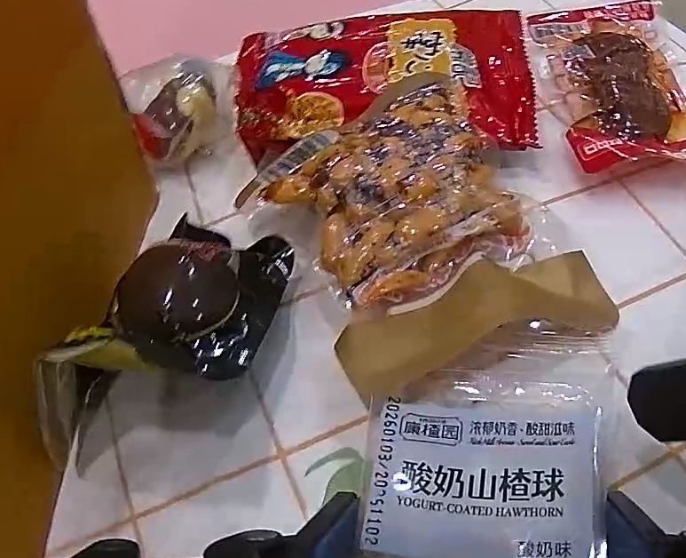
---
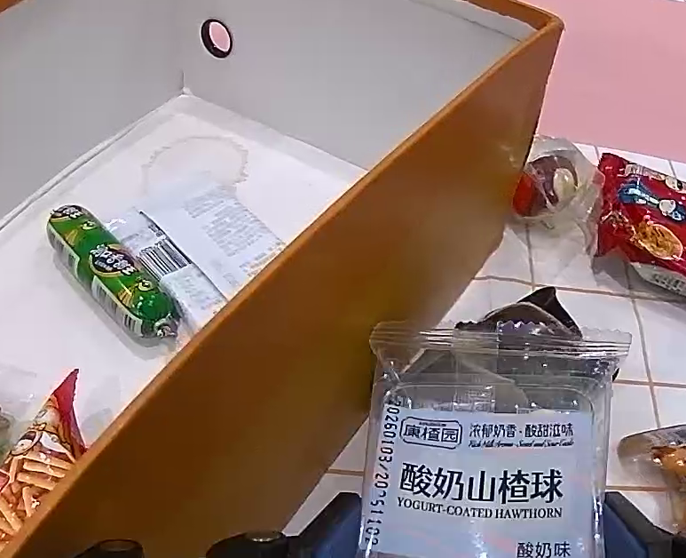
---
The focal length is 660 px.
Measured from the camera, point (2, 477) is 17.1 centimetres away.
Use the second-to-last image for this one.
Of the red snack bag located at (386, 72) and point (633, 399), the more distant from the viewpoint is the red snack bag located at (386, 72).
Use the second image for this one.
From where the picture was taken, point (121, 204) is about 31.1 centimetres away.
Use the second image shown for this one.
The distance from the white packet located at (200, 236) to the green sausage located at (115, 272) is 4.7 centimetres.
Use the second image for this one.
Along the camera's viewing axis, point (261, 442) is 15.7 centimetres out.
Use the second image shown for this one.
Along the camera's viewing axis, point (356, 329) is 18.3 centimetres out.
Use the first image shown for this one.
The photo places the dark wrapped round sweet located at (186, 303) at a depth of 18.2 centimetres.
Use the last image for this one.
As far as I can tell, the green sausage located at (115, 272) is 25.5 centimetres from the camera.
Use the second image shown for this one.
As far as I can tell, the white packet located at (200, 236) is 28.9 centimetres from the camera.
